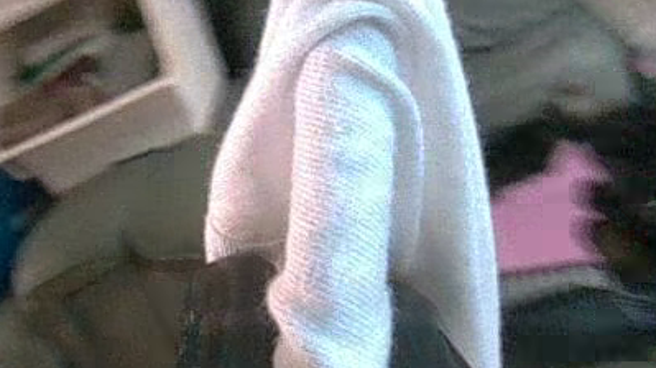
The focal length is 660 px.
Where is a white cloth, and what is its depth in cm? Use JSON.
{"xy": [349, 170], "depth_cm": 6.6}
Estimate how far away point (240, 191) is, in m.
0.088
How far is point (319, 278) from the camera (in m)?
0.063
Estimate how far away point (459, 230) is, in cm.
8.9
